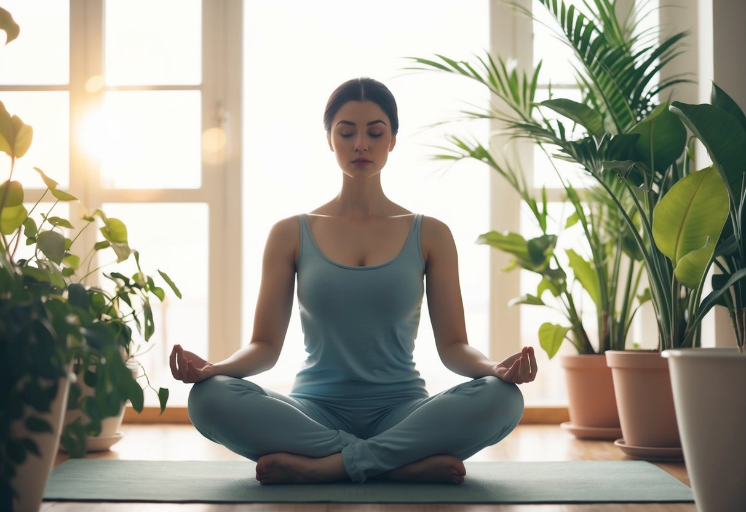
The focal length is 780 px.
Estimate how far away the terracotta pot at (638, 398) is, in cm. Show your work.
Endpoints: (636, 350), (651, 447)
True size ≈ 29.4 cm
Size in the image = √((651 − 636)² + (447 − 350)²) = 98 px
Distance from the camera = focal length × true size / size in the image = 780 × 29.4 / 98 = 234.0 cm
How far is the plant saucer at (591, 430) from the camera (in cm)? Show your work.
Endpoints: (560, 427), (621, 434)
True size ≈ 21.0 cm
Size in the image = √((621 − 560)² + (434 − 427)²) = 61 px
Distance from the camera = focal length × true size / size in the image = 780 × 21.0 / 61 = 268.5 cm
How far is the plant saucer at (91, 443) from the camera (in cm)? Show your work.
Endpoints: (59, 446), (123, 436)
True size ≈ 19.7 cm
Size in the image = √((123 − 59)² + (446 − 436)²) = 65 px
Distance from the camera = focal length × true size / size in the image = 780 × 19.7 / 65 = 236.4 cm
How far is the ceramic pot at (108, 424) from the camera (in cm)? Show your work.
Endpoints: (79, 374), (108, 450)
True size ≈ 24.6 cm
Size in the image = √((108 − 79)² + (450 − 374)²) = 81 px
Distance from the camera = focal length × true size / size in the image = 780 × 24.6 / 81 = 236.9 cm
